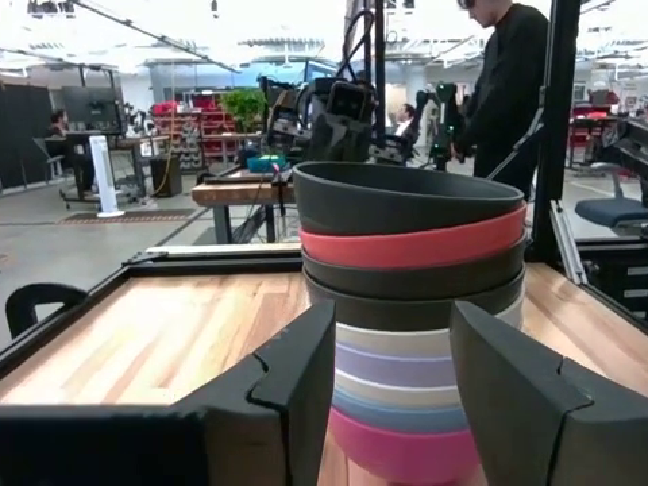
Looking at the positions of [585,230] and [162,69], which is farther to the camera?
[162,69]

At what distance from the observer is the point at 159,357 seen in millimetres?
518

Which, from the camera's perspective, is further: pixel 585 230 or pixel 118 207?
pixel 118 207

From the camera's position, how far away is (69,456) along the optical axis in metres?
0.04

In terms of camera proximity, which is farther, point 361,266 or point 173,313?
point 173,313

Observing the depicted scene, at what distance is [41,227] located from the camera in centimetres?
506.3

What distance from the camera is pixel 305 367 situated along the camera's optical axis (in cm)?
7.2

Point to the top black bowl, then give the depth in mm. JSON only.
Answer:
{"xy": [407, 196], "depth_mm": 222}

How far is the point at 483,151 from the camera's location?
1.54 metres

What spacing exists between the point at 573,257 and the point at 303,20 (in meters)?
5.42

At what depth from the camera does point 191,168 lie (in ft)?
19.49

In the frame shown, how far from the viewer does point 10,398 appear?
452 millimetres

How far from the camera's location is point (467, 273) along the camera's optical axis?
0.768 ft

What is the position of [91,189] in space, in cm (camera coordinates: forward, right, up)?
(587.6, -298.3, 68.5)

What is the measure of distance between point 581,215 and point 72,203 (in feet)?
19.55

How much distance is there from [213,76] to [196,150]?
969mm

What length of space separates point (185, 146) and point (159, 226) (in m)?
1.42

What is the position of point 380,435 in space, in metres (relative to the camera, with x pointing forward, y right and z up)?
(0.267, 0.035, -0.119)
